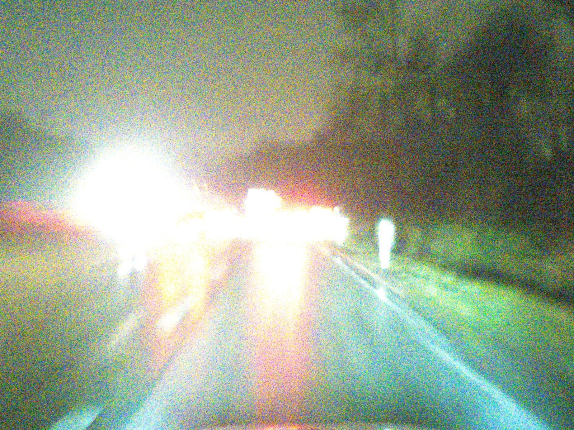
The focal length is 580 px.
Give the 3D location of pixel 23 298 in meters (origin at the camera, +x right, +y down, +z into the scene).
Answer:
(-4.56, 1.38, 10.18)

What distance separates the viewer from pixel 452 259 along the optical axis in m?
18.8

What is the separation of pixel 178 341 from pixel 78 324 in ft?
6.38

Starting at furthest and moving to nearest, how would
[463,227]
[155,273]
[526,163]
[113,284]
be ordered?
1. [526,163]
2. [463,227]
3. [155,273]
4. [113,284]

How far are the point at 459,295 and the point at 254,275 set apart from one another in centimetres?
537

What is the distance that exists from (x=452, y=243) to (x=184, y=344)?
1343 centimetres

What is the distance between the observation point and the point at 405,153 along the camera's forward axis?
34122 millimetres

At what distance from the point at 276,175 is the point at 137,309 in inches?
2601

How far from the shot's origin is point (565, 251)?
1180cm

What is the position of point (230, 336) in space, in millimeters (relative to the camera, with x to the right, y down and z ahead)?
(-691, 1425, 7177)

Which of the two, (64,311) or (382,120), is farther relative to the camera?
(382,120)

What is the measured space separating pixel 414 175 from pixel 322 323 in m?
27.1

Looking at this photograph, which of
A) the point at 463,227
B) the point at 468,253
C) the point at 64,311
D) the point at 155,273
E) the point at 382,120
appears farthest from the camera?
the point at 382,120

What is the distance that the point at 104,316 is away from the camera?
8.38 metres

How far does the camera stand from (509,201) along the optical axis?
951 inches

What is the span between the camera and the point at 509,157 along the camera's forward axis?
80.8 feet

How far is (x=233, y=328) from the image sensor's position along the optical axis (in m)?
7.67

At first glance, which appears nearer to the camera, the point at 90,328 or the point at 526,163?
the point at 90,328

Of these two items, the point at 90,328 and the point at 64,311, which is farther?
the point at 64,311

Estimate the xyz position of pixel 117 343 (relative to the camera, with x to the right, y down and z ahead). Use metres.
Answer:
(-1.91, 1.38, 6.61)

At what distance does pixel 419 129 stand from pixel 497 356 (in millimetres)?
38146

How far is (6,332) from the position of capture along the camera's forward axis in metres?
7.22

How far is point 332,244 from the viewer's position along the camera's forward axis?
90.4 feet
